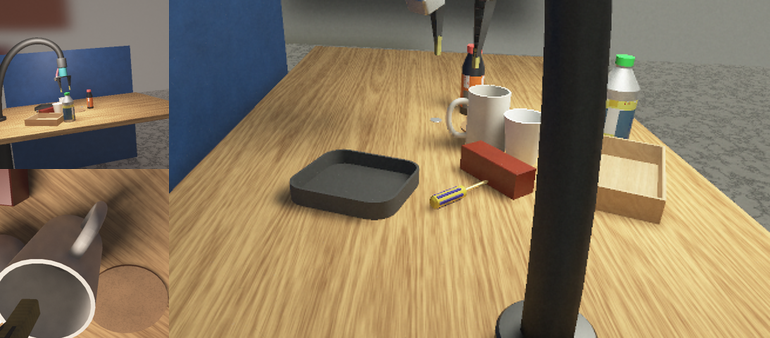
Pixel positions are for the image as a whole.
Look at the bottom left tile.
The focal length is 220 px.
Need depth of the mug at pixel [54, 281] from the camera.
24 cm

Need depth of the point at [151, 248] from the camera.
24 cm

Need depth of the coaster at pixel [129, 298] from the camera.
27 cm

